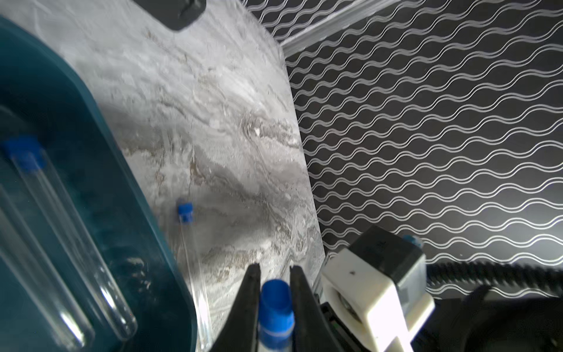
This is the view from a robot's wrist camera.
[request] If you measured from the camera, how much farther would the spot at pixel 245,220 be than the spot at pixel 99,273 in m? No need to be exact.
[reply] About 0.18 m.
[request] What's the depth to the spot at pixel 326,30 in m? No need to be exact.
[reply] About 0.68 m.
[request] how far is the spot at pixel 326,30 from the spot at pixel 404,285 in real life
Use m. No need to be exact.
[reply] About 0.77 m.
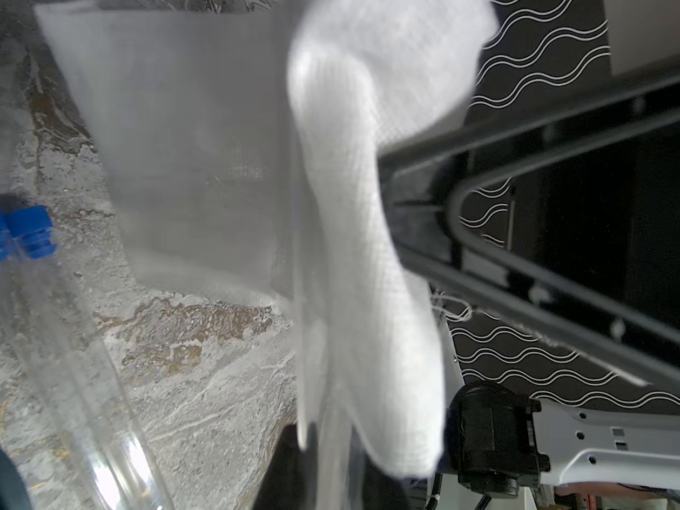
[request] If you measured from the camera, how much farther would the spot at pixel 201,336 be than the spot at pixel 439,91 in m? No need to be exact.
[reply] About 0.16 m.
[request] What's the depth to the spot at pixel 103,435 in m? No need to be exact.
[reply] About 0.18 m.
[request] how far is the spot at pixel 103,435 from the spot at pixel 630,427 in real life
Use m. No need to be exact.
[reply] About 0.40 m.
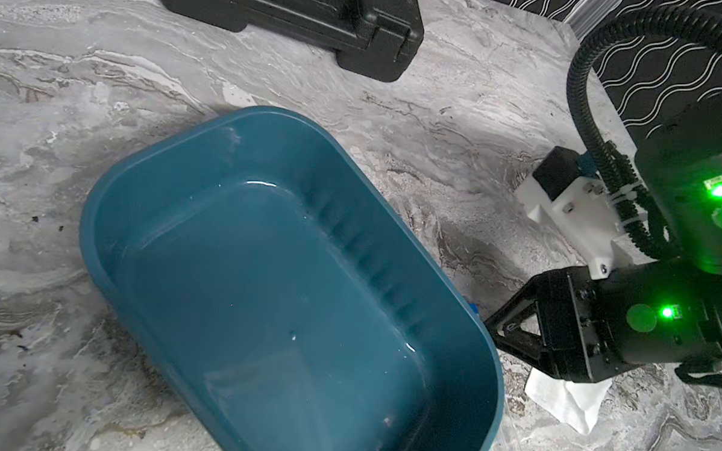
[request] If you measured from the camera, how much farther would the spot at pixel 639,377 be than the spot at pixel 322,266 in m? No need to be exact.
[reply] About 0.12 m.
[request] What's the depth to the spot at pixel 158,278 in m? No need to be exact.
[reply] About 0.25 m.
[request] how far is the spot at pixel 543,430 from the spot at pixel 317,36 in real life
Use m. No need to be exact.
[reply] About 0.38 m.
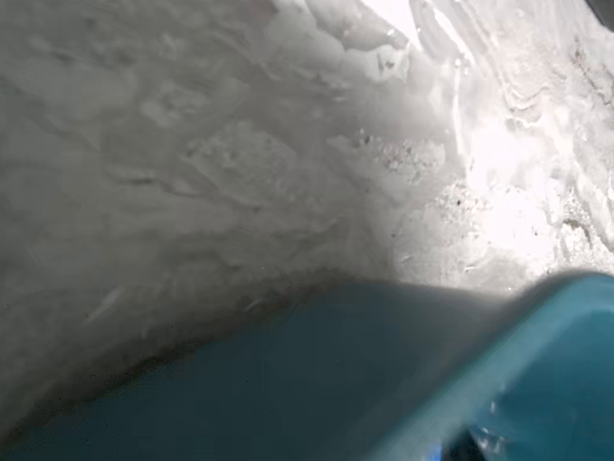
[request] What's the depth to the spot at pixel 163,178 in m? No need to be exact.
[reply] About 0.09 m.
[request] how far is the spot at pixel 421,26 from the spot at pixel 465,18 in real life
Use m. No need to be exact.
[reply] About 0.02 m.
